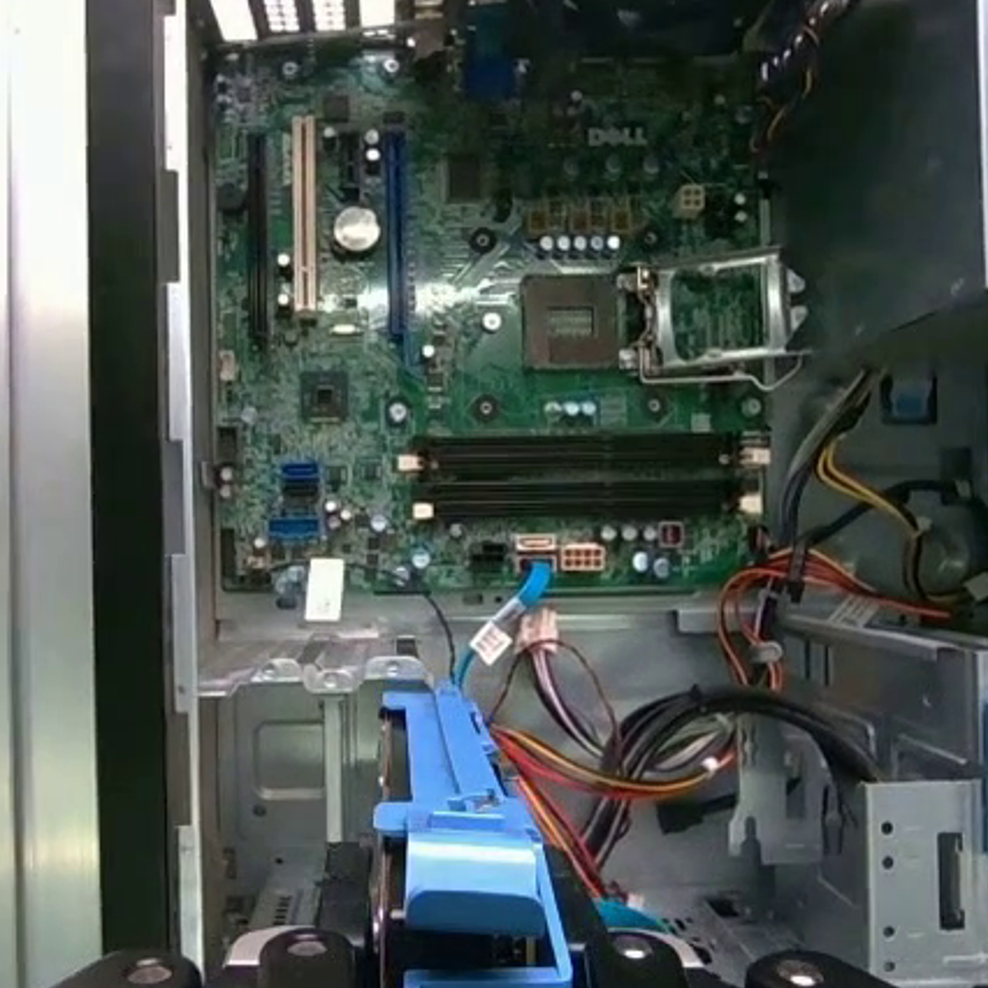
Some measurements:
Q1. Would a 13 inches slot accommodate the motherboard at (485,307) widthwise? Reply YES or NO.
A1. YES.

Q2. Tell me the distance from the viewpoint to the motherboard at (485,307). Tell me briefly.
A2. 16 inches, roughly.

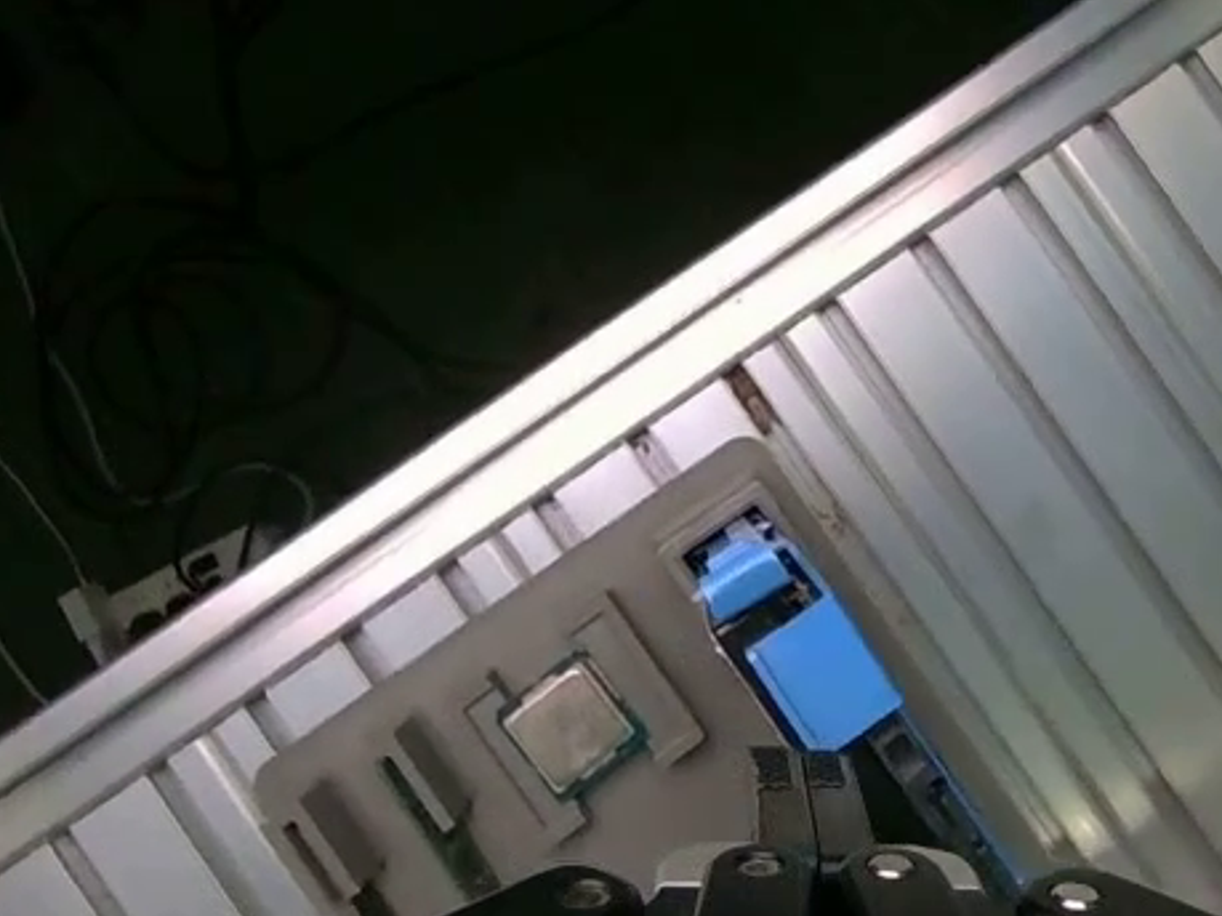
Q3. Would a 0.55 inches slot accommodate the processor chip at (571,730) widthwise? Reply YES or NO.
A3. NO.

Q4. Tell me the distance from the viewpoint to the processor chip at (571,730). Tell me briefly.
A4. 13 inches, roughly.

